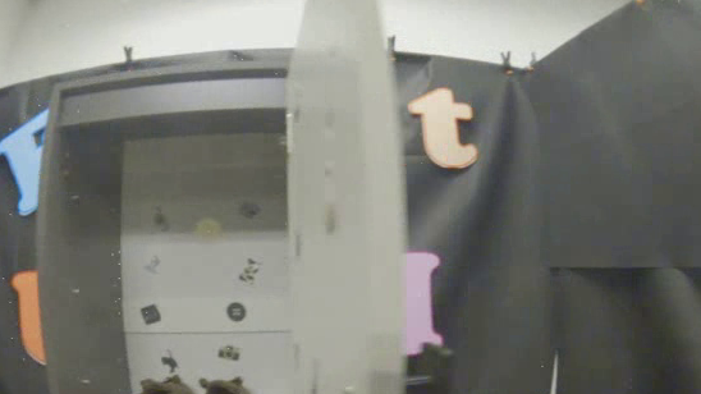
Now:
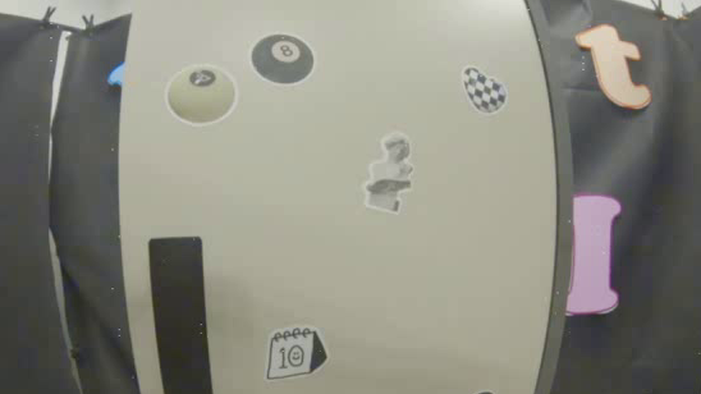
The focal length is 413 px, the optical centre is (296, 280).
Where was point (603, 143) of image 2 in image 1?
[428, 203]
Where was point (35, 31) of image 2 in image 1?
out of view
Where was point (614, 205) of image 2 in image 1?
[433, 259]
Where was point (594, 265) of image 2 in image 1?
[417, 313]
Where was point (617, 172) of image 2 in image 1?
[440, 227]
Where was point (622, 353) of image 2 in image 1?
[462, 384]
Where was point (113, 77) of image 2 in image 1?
[1, 146]
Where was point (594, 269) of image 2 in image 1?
[417, 316]
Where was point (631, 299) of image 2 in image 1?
[460, 338]
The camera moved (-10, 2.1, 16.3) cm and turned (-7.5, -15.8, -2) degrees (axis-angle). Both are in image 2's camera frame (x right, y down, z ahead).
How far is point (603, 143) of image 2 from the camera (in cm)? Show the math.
Match in image 1: (428, 203)
Lens distortion: too large to triangulate
Depth ≈ 70.3 cm
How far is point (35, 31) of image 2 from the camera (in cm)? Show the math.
Match in image 1: out of view, so can't triangulate
Depth ≈ 85.0 cm
